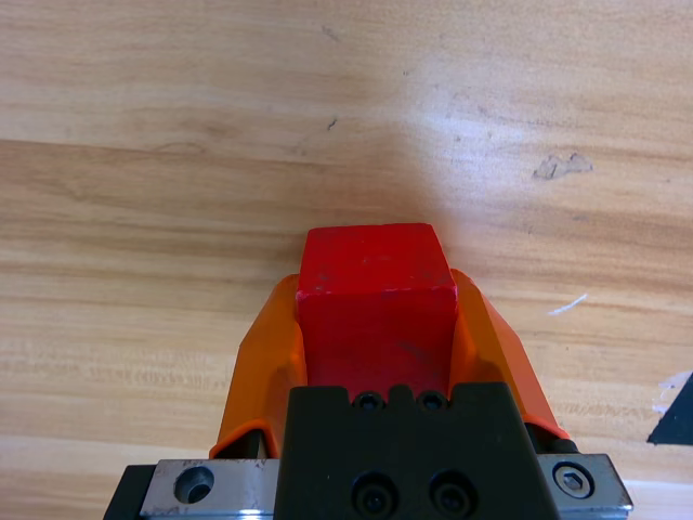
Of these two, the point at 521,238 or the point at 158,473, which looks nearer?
the point at 158,473

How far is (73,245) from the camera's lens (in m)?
0.146

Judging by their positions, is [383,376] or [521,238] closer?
[383,376]

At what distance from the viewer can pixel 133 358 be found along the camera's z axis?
17.1 cm

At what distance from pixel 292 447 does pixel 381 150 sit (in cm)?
9.0

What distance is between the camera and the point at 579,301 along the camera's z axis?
153mm

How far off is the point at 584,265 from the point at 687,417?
9.7 cm

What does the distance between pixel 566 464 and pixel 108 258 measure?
148 mm

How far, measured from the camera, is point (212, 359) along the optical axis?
0.170m

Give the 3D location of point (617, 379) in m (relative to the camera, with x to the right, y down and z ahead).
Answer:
(0.110, 0.047, 0.170)

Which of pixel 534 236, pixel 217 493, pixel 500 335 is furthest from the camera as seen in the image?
pixel 534 236

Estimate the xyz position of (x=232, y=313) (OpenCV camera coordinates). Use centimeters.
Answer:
(-4.2, 1.9, 15.9)

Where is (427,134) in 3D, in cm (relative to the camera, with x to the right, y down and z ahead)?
(2.4, -3.8, 12.6)

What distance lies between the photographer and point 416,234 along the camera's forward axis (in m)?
0.130

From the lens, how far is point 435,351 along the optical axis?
11.5 cm

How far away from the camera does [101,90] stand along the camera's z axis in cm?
12.2

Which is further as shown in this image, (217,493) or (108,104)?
(108,104)

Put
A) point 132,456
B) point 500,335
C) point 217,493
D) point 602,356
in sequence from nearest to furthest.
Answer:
1. point 217,493
2. point 500,335
3. point 602,356
4. point 132,456

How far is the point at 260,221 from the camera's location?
140 mm

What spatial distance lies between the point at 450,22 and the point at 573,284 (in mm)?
96

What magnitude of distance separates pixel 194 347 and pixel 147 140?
8.1 centimetres

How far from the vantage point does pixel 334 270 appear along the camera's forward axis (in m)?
0.115

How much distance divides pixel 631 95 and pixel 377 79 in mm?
72
